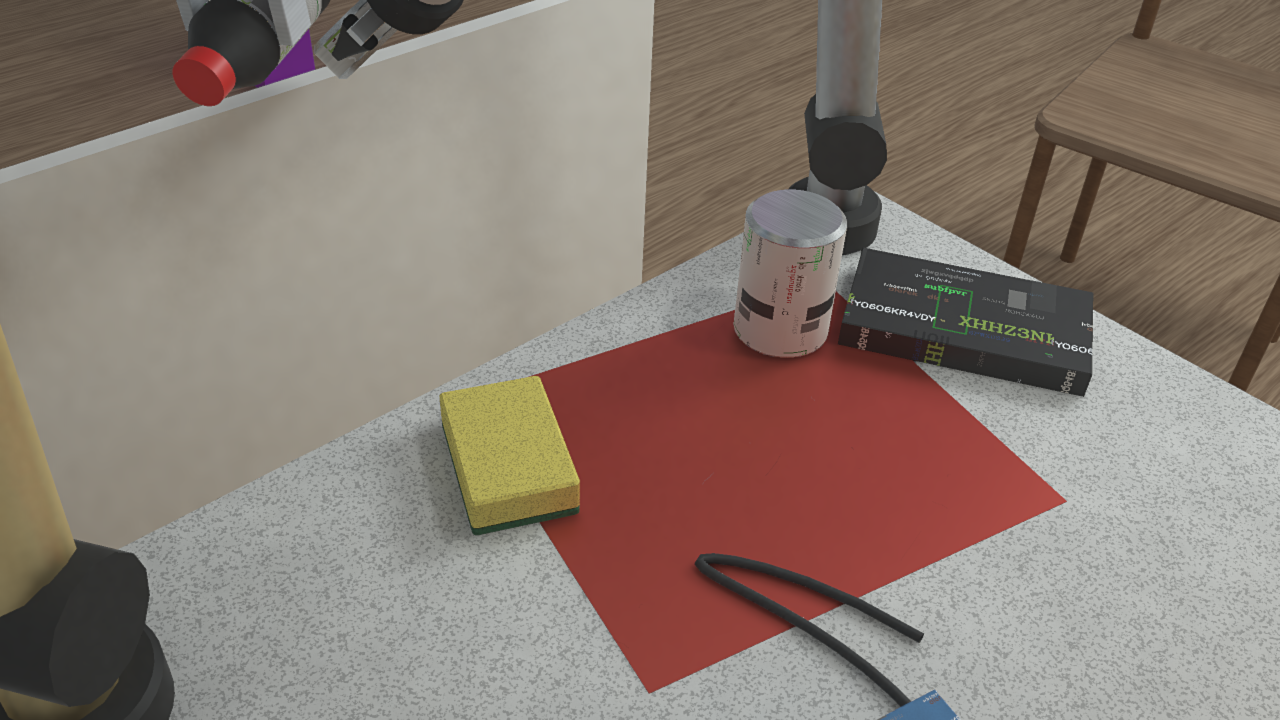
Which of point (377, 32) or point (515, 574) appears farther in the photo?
point (377, 32)

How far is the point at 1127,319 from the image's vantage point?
2.14 metres

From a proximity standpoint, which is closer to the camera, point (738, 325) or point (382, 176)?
point (738, 325)

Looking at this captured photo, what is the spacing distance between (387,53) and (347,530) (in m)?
0.48

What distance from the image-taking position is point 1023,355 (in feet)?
2.88

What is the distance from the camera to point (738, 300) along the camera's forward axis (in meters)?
0.90

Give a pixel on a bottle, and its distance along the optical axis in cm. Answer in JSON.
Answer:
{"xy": [231, 48], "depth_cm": 64.7}

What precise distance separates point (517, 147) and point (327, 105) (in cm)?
23.3

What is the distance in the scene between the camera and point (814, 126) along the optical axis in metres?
0.96

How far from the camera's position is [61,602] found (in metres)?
0.55

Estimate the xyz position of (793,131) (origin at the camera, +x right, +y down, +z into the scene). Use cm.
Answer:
(34.3, -51.0, 262.8)

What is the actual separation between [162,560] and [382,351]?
1.670 ft

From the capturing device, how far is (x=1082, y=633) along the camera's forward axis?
715 mm

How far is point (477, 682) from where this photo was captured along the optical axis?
2.210 ft

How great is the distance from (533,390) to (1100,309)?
1633 mm

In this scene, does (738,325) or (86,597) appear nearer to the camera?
(86,597)

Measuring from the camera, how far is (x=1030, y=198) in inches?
71.85

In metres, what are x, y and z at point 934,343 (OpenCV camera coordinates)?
(0.223, -0.012, 0.890)
